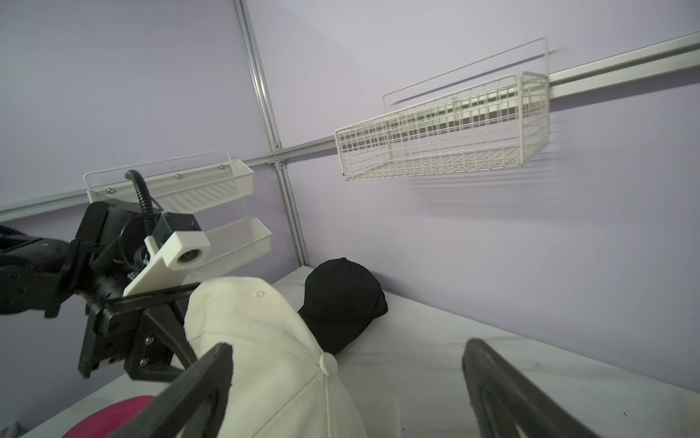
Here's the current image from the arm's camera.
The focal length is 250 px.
Input: How far are the fingers' ends from the black cap located at column 343, row 295?
A. 246 millimetres
B. 137 millimetres
C. 798 millimetres
D. 443 millimetres
Output: D.
